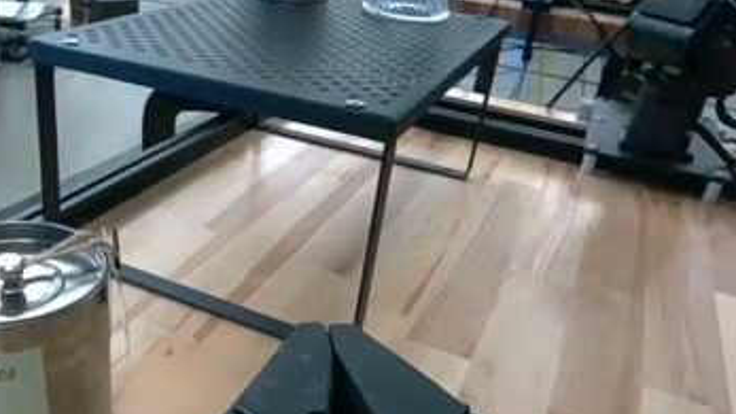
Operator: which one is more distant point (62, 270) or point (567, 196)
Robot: Point (567, 196)
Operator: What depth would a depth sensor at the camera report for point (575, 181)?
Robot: 67.8 cm
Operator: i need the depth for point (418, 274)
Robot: 47.4 cm
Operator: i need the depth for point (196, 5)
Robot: 50.7 cm
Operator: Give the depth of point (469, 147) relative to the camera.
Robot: 72.3 cm
